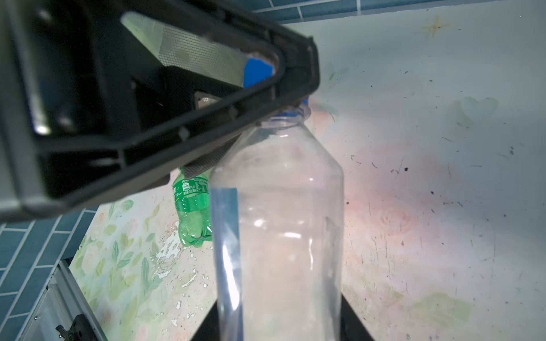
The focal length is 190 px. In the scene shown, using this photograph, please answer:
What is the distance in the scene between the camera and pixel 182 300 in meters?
0.333

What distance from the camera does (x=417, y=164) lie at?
24.2 centimetres

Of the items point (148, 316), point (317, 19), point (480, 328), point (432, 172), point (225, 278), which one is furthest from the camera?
point (317, 19)

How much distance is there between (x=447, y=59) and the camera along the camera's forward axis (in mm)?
262

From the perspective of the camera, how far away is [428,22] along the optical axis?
0.288 metres

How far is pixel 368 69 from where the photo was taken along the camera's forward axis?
30.7 centimetres

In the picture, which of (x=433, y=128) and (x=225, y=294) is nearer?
(x=225, y=294)

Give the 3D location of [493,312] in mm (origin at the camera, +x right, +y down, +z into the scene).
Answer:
(206, 119, 182)

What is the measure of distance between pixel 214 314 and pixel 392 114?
0.304 m

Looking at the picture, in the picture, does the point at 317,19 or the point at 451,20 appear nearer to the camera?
the point at 451,20

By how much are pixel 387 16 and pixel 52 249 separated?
0.929 m

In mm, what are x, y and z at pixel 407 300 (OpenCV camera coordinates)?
(142, 125, 211)

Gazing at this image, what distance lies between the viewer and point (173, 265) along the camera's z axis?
1.196ft

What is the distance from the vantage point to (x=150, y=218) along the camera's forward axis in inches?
16.92

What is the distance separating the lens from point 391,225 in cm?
23.6

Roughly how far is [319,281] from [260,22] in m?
0.081

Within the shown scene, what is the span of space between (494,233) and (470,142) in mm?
97

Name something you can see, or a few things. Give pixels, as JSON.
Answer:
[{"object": "clear bottle", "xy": [277, 221]}]
